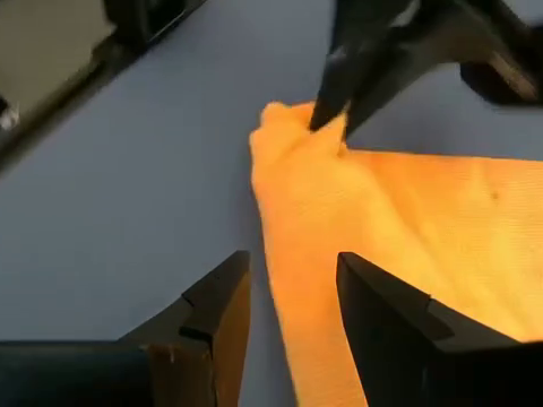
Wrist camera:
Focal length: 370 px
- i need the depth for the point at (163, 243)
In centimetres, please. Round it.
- ~17 centimetres.
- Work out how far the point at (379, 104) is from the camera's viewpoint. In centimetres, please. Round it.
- ~18 centimetres.
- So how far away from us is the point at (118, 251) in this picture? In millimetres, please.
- ~168 millimetres.
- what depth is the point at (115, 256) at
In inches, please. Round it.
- ~7 inches.
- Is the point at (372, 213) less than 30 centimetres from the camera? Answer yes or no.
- Yes.
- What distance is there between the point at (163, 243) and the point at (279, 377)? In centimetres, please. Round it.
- ~8 centimetres.
